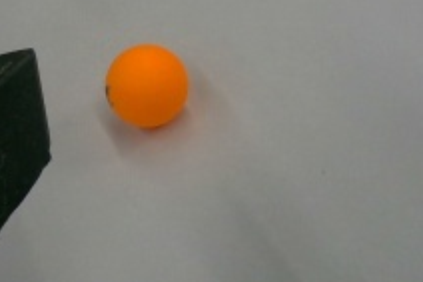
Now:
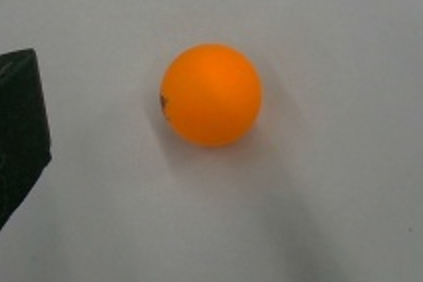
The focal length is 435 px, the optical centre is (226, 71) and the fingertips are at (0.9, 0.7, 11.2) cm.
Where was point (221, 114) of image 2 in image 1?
[155, 92]
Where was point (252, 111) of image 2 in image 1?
[182, 94]
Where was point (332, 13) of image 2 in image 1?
[248, 29]
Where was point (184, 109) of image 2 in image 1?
[124, 91]
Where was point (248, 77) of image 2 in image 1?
[177, 67]
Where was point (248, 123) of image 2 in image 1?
[179, 104]
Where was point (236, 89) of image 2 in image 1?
[167, 75]
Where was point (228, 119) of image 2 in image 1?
[162, 99]
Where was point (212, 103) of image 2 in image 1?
[146, 83]
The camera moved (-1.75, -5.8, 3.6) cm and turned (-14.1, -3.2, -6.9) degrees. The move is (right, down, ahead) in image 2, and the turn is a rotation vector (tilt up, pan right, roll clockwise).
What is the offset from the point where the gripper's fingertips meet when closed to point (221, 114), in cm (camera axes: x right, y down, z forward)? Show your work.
Match in image 1: (155, 92)
Lens distortion: small
Without the rotation = (155, 92) rotated by (14.1, 3.2, 6.9) degrees = (183, -23)
Disparity in y = -23 − 114 = -137 px
Pixels from centre = -23 − 71 = -94 px
Depth = (focal length × move down − pixels from centre × move ahead) ÷ disparity = (435 × (-5.8) − (-94) × 3.6) ÷ (-137) = (-2523 − (-338.4)) ÷ (-137) = -2184.6 ÷ (-137) = 15.9 cm
Right of the camera = (x − centre x) × depth ÷ focal length = (221 − 226) × 15.9 ÷ 435 = -0.2 cm
Down from the camera = (y − centre y) × depth ÷ focal length = (114 − 71) × 15.9 ÷ 435 = 1.6 cm
From the fingertips = (right, down, depth) − fingertips = (-0.2, 1.6, 15.9) − (0.9, 0.7, 11.2) = (-1.1, 0.9, 4.7) cm
Would the fingertips close on that exact spot? no
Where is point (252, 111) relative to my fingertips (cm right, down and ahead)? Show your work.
Match in image 1: (182, 94)
Lens distortion: small
Without the rotation = (182, 94) rotated by (14.1, 3.2, 6.9) degrees = (210, -18)
Disparity in y = -18 − 111 = -129 px
Pixels from centre = -18 − 71 = -89 px
Depth = (focal length × move down − pixels from centre × move ahead) ÷ disparity = (435 × (-5.8) − (-89) × 3.6) ÷ (-129) = (-2523 − (-320.4)) ÷ (-129) = -2202.6 ÷ (-129) = 17.1 cm
Right of the camera = (x − centre x) × depth ÷ focal length = (252 − 226) × 17.1 ÷ 435 = 1.0 cm
Down from the camera = (y − centre y) × depth ÷ focal length = (111 − 71) × 17.1 ÷ 435 = 1.6 cm
From the fingertips = (right, down, depth) − fingertips = (1.0, 1.6, 17.1) − (0.9, 0.7, 11.2) = (0.1, 0.9, 5.9) cm
Would the fingertips close on that exact spot? no
